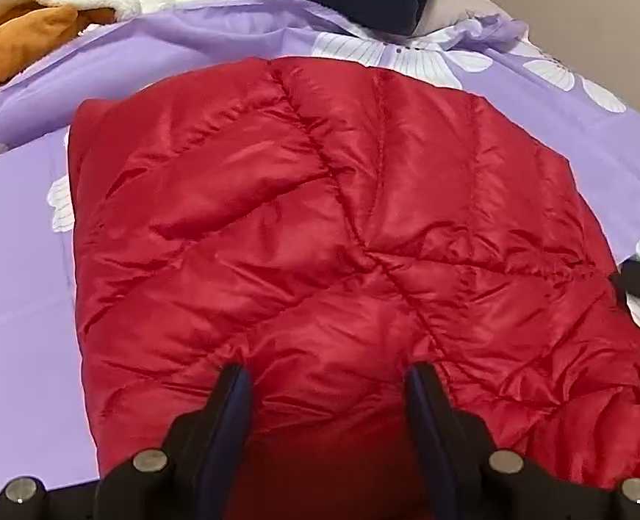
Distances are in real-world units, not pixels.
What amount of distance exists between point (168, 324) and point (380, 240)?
0.207 ft

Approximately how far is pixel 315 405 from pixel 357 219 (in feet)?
0.17

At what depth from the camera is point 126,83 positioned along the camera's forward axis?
41.5 centimetres

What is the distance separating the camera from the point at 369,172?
0.13 m

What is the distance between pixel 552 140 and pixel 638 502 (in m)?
0.41

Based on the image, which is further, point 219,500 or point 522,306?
point 522,306

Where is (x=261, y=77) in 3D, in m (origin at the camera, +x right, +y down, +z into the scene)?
(-0.020, -0.063, 0.147)

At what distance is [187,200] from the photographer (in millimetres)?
129

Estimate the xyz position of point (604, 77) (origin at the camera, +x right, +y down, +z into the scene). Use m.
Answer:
(0.635, -0.414, 0.808)

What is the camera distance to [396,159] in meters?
0.13

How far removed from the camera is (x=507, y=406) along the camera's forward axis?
11.7 centimetres

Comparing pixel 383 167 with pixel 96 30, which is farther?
pixel 96 30

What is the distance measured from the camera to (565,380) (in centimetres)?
12.0

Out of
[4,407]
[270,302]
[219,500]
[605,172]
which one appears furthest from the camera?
[605,172]

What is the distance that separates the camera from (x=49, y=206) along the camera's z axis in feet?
1.09

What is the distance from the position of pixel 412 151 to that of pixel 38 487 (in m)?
0.13

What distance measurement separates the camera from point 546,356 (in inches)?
4.90

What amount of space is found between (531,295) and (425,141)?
0.194ft

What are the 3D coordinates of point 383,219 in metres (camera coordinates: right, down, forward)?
(0.018, -0.011, 0.125)

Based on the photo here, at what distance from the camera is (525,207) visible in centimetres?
14.1

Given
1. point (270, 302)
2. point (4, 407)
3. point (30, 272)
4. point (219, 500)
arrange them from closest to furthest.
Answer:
point (219, 500), point (270, 302), point (4, 407), point (30, 272)

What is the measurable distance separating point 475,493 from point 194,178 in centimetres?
11.2

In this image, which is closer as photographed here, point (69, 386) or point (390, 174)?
point (390, 174)
